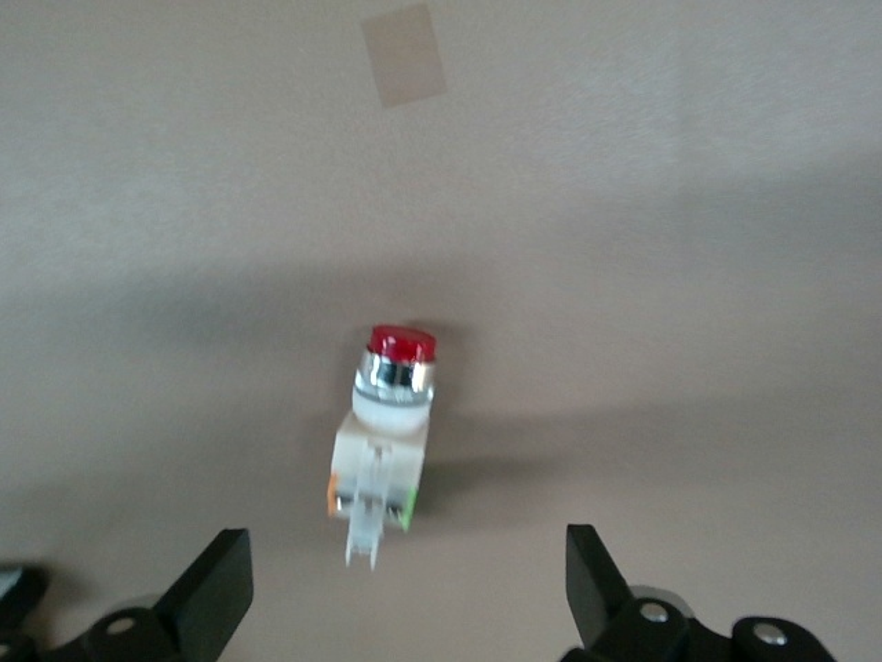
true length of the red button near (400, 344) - 2.2 cm.
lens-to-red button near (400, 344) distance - 18.2 cm.
